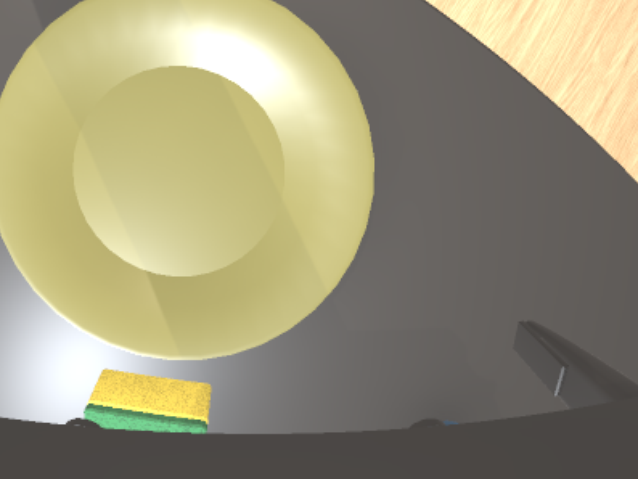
Distance, the plate at (x=180, y=167) to point (x=587, y=106)?
Answer: 1202 mm
please estimate depth for point (x=61, y=214)
Answer: 228 mm
Calculate the distance from point (x=397, y=241) to point (x=617, y=140).
Answer: 1204 mm
For point (x=587, y=106) and point (x=53, y=145), whose distance to the camera is larger?
Answer: Point (x=587, y=106)
What distance is point (x=617, y=140) from the camera at?
Answer: 1184 mm
100 mm — is the plate at (x=180, y=167) closer than that to the camera? (Y/N)
Answer: N
Point (x=458, y=57) is how far from the camera?
Answer: 238 mm
depth from camera for point (x=397, y=241)
Answer: 263 mm
